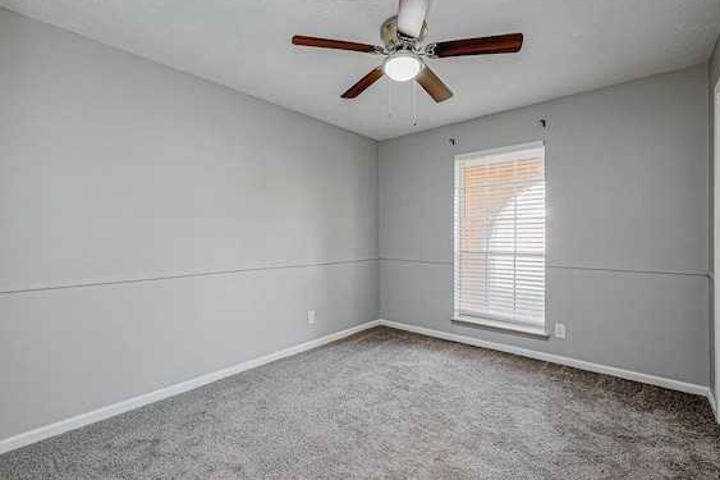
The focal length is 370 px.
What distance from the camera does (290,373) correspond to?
3.26 meters

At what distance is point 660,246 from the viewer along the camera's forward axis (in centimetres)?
287

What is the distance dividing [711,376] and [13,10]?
5.13 m

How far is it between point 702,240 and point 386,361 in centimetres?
273

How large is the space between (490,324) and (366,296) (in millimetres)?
1547

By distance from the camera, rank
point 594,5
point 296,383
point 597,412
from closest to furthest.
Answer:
point 594,5
point 597,412
point 296,383

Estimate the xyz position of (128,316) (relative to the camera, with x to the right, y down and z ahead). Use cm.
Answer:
(-162, 54, 263)

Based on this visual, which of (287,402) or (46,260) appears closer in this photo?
(46,260)

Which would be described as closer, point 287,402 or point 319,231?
point 287,402

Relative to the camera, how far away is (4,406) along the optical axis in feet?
7.01

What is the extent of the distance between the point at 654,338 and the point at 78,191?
4340 mm

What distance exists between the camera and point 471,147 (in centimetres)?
397

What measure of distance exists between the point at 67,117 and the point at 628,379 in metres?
4.56

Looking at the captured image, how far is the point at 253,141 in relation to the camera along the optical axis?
340cm

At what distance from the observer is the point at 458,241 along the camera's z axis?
164 inches

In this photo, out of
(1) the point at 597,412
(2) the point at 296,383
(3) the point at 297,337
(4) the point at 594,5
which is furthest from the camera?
(3) the point at 297,337

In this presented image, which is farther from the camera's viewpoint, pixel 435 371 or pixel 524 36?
pixel 435 371

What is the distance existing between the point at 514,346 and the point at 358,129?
2.94 meters

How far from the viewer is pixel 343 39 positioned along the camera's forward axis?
2344mm

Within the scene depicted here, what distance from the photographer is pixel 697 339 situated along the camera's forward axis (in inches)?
107

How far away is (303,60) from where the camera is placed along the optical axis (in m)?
2.67

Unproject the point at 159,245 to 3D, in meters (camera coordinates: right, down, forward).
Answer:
(-1.50, 0.04, 2.78)

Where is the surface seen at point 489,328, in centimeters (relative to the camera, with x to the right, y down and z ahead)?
(137, 93, 387)
